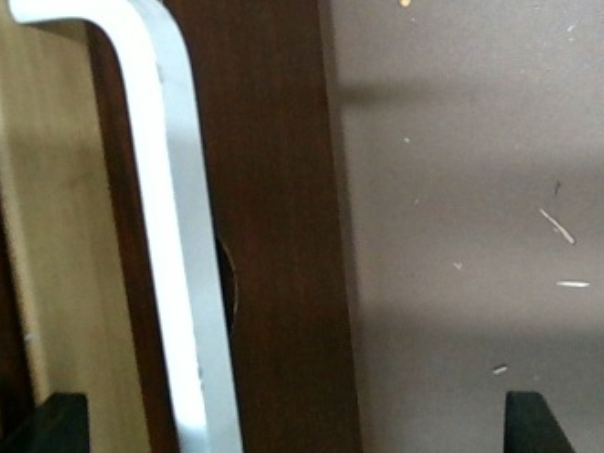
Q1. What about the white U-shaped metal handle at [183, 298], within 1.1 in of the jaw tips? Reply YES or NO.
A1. NO

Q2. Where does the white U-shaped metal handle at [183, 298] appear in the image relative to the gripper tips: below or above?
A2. above

